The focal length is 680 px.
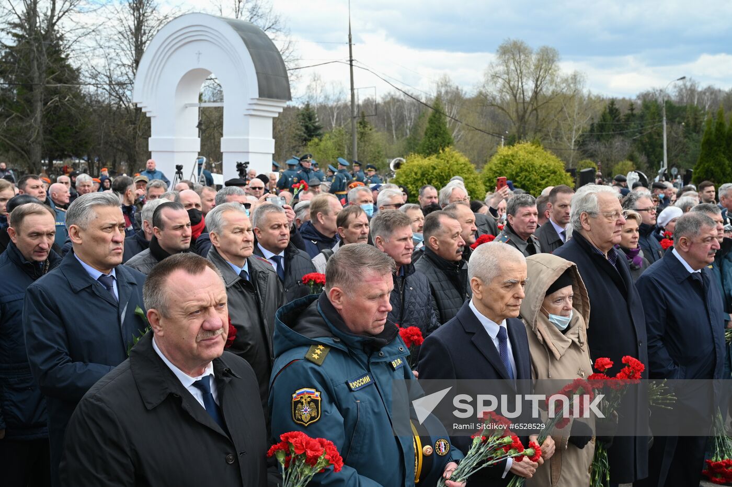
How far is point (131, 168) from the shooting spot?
3394 centimetres

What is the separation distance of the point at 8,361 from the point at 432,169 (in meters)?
14.7

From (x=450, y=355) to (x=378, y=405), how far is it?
766 millimetres

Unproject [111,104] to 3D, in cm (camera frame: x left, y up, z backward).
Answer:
(1246, 677, -3341)

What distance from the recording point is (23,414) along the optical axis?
4207mm

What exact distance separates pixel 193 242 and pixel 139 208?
4.16 metres

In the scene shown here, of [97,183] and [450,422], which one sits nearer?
[450,422]

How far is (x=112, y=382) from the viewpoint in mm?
2465

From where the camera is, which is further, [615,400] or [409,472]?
[615,400]

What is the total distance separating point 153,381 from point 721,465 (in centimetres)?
512

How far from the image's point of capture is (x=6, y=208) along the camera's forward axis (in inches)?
271

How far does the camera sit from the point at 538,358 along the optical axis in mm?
4156

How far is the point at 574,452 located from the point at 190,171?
538 inches

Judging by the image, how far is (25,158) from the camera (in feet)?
108

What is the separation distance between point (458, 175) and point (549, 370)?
1431 cm

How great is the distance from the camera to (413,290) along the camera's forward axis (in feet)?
17.0

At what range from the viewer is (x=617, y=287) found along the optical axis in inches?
196

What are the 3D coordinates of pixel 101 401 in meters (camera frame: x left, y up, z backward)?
(0.93, -0.55, -2.39)

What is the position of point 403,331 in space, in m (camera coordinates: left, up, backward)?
(-0.23, -0.52, -4.06)

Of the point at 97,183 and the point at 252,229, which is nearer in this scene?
the point at 252,229

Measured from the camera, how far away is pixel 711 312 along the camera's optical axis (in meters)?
5.50

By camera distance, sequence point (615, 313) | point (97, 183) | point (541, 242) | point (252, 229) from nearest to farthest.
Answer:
point (615, 313), point (252, 229), point (541, 242), point (97, 183)

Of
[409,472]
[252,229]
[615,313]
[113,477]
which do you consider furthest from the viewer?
[252,229]
